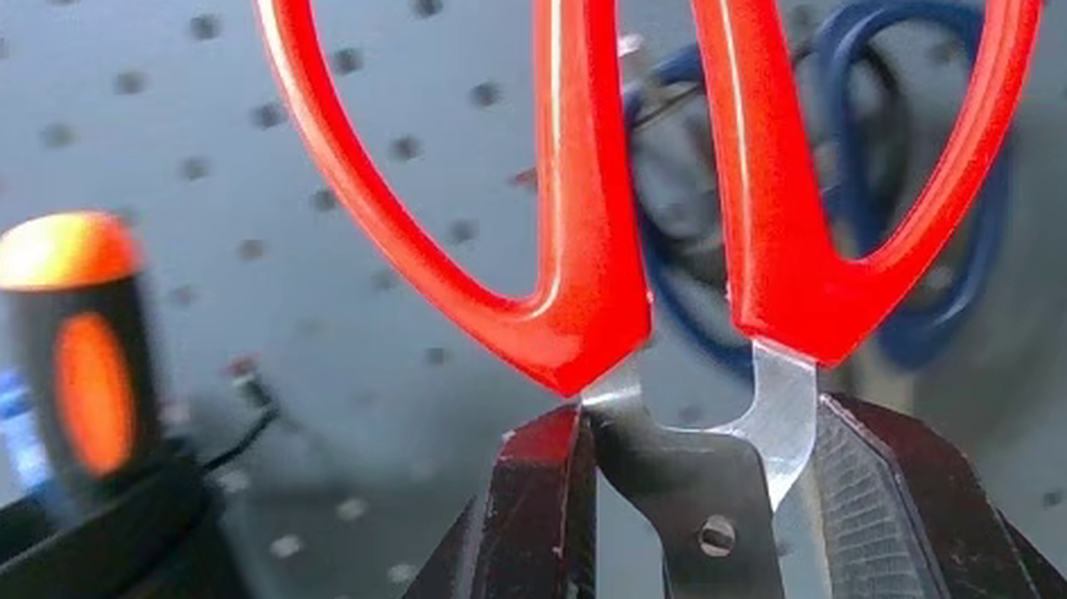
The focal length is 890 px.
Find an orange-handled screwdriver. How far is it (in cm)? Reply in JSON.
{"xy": [64, 270], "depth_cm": 18.3}
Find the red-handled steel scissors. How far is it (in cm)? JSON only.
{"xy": [808, 304], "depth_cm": 9.8}
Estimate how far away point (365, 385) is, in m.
0.259
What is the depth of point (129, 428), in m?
0.196
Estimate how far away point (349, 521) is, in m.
0.274
